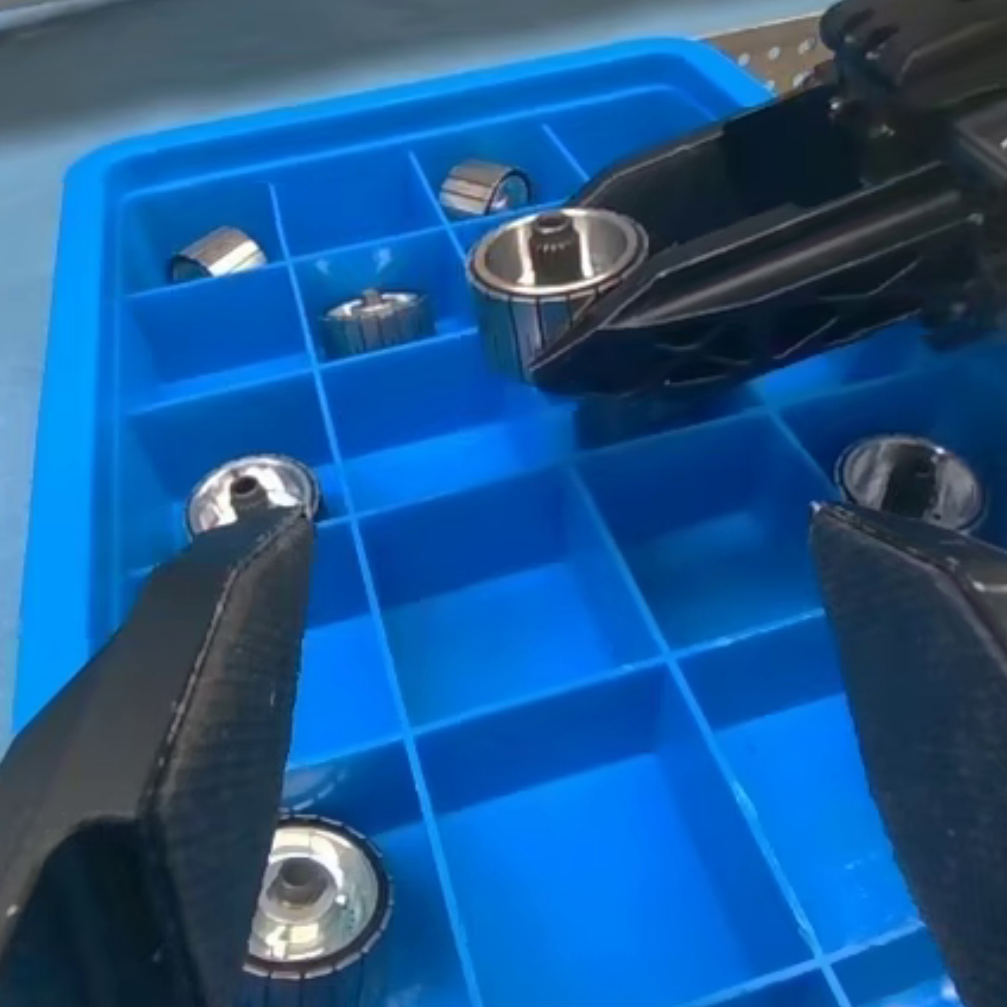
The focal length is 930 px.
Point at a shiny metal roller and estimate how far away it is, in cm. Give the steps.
Location: (537, 269)
Edge pixels: (480, 332), (599, 210)
Span in the image = sqrt((599 - 480)^2 + (332 - 210)^2) = 170 px
Real span ≈ 3.5 cm
Distance from the camera = focal length * real span / span in the image = 930 * 3.5 / 170 = 19.1 cm
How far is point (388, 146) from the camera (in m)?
0.33
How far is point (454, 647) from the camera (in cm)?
21.8
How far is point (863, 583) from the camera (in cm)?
9.3
